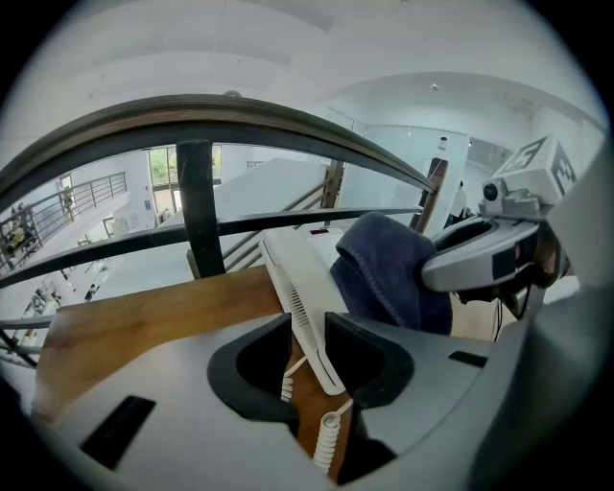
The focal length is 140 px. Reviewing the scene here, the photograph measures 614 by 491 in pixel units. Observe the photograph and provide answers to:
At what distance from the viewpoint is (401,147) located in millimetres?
3131

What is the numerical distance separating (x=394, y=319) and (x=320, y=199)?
259.5cm

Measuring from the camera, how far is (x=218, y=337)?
0.067 meters

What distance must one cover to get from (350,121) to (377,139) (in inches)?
38.69

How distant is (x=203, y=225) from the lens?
0.791ft

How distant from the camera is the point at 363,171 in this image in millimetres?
3770

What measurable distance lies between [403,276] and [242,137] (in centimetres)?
29.3

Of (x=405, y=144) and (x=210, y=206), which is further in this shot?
(x=405, y=144)

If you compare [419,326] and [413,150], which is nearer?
[419,326]

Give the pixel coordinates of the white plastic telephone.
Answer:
(310, 250)

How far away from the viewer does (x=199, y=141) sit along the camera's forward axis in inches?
6.56

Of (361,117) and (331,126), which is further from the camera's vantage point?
(361,117)

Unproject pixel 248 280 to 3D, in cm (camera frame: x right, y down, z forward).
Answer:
(-10.1, 6.0, 23.1)

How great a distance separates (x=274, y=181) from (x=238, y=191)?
0.512 m

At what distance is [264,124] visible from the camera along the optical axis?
195 mm

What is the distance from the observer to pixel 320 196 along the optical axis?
2479 millimetres

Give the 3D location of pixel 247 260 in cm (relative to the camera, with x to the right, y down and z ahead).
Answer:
(-88.3, 21.6, 197.9)

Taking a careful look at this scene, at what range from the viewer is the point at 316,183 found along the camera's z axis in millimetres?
2312
